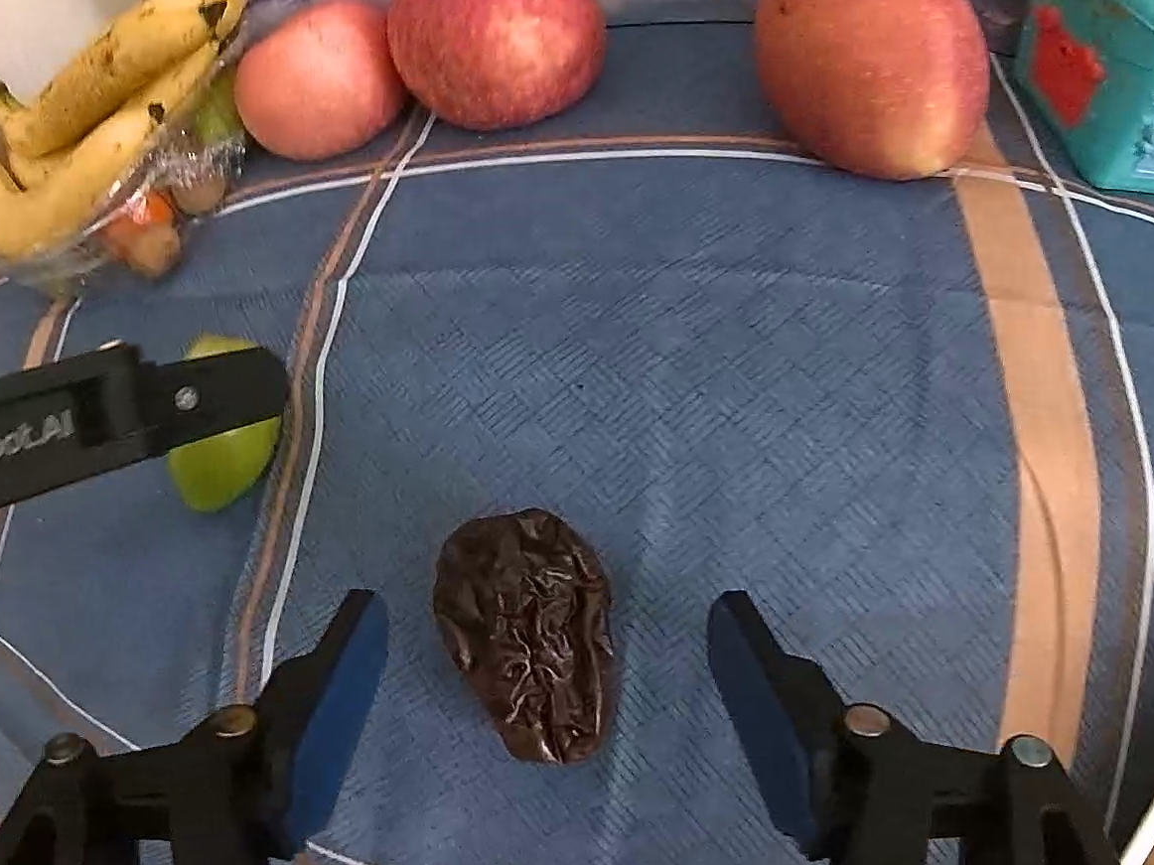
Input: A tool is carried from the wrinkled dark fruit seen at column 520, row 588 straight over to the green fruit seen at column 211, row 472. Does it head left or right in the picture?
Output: Left.
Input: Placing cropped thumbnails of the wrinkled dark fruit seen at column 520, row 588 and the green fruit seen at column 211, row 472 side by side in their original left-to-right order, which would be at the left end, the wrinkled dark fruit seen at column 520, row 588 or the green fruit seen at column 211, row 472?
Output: The green fruit.
